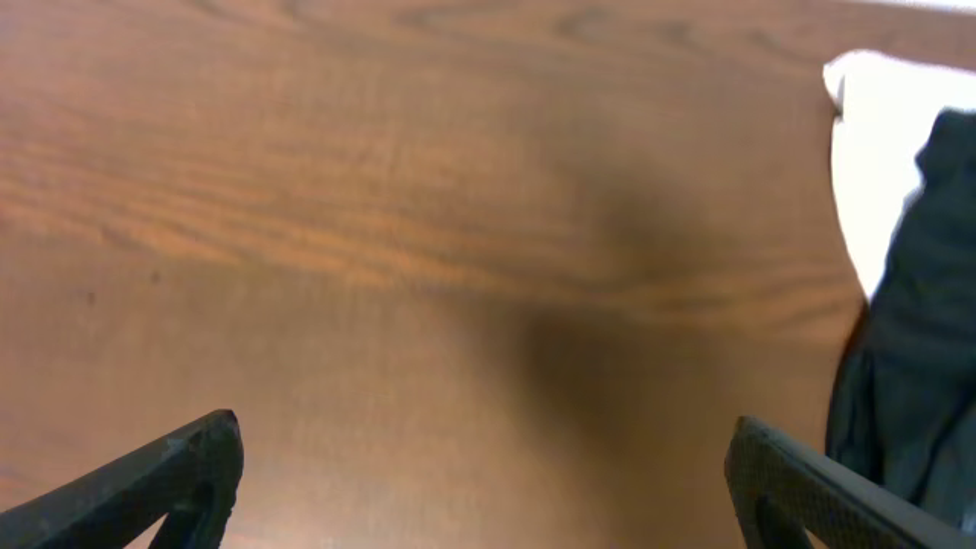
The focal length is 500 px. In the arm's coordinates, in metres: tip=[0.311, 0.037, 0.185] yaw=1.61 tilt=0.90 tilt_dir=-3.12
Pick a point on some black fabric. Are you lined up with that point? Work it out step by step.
Black fabric: at (903, 406)
Where the gripper would land, going straight down: (475, 497)
Gap right in the image ≈ 0.244 m
Gap up in the image ≈ 0.047 m
Image right, in the arm's axes = (cos(yaw), sin(yaw)) = (cos(1.61), sin(1.61)) = (-0.039, 0.999)
Image up, in the arm's axes = (-sin(yaw), cos(yaw)) = (-0.999, -0.039)
Move = gap right · image right + gap up · image up = 0.244 · (-0.039, 0.999) + 0.047 · (-0.999, -0.039) = (-0.056, 0.242) m
Target = tip + move = (0.311, 0.037) + (-0.056, 0.242) = (0.255, 0.279) m
Distance to move = √((-0.056)² + 0.242²) = 0.248 m
Lined up (within 0.02 m)? 0.248 ≥ 0.02, so no
